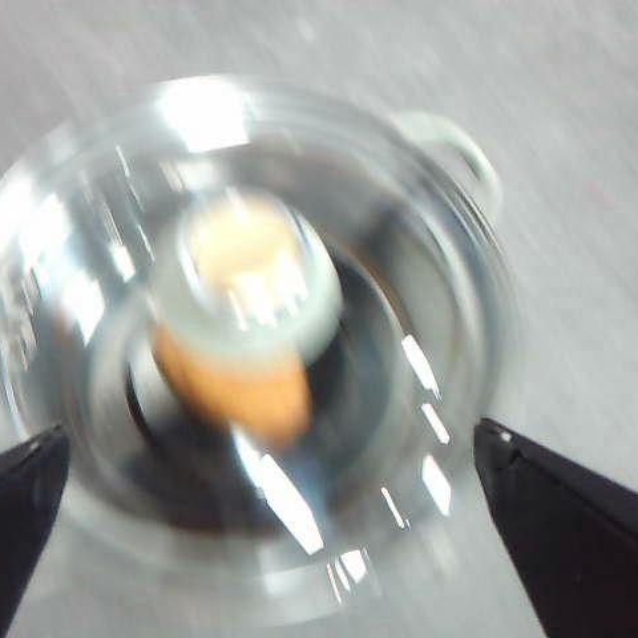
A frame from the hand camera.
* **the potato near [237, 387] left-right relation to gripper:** Left.
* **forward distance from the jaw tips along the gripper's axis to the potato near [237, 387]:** 13.5cm.
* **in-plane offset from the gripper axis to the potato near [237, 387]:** 1.7cm to the left, 5.5cm down.
